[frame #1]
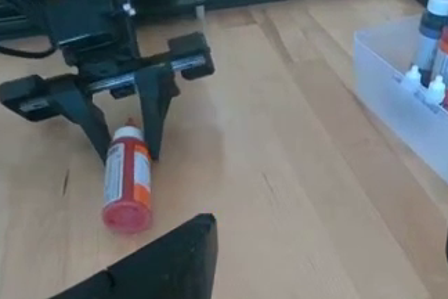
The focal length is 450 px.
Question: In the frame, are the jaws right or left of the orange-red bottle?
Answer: Right.

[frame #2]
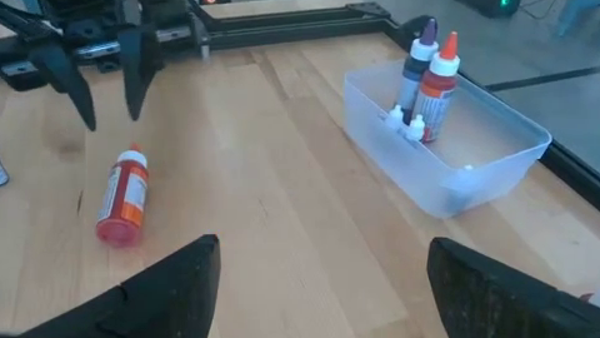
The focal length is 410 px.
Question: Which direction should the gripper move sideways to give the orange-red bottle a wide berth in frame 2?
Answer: Right.

